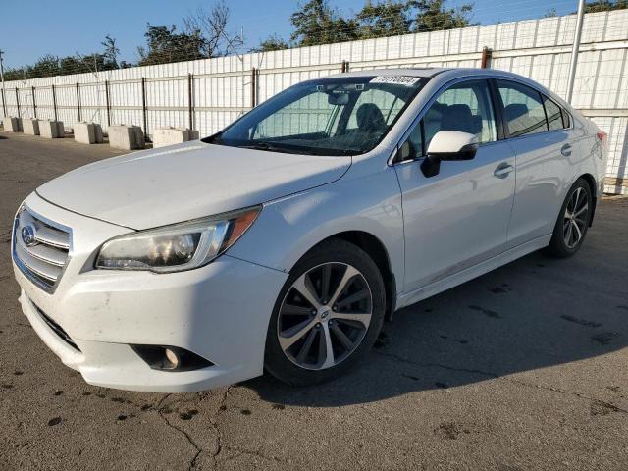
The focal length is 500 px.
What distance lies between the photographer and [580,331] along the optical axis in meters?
3.31

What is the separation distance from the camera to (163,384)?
2.13 m

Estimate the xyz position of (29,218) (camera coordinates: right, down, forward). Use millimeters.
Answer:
(-1475, -89, 2590)

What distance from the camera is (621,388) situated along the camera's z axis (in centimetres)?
265

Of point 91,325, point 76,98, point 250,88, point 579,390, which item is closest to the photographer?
point 91,325

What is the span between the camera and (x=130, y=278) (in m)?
2.07

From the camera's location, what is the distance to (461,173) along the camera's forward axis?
3.12m

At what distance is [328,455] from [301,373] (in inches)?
18.6

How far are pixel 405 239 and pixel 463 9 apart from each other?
53.4ft

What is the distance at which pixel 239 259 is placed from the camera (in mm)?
2115

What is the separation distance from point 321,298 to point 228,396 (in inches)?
27.2

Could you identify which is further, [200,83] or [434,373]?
[200,83]

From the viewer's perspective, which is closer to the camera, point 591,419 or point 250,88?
point 591,419

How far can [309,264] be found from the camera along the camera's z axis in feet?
7.86

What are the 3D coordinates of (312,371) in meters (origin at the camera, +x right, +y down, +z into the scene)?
(-0.01, 0.69, 2.55)

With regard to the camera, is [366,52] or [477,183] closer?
[477,183]

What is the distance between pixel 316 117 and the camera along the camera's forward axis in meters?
3.69

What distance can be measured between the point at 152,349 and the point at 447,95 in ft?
7.86

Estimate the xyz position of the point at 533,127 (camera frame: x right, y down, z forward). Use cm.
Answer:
(174, -86, 396)

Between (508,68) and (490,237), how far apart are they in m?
7.19

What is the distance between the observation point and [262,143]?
3.29 meters

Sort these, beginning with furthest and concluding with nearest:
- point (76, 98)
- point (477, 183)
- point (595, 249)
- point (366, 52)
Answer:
point (76, 98) > point (366, 52) > point (595, 249) > point (477, 183)

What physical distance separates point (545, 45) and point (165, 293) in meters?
9.10
